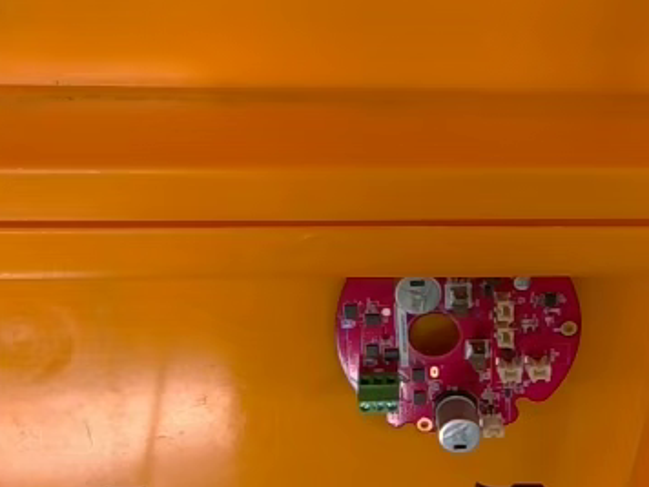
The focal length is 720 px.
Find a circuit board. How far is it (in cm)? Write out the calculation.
Location: (398, 349)
Edge pixels: (339, 356), (575, 356)
Apparent size = 575 - 339 = 236 px
Physical size: about 8.9 cm
Distance = focal length * physical size / apparent size = 720 * 8.9 / 236 = 27.2 cm
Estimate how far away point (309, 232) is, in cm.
19.1
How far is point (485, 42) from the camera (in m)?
0.24
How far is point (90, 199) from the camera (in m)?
0.18
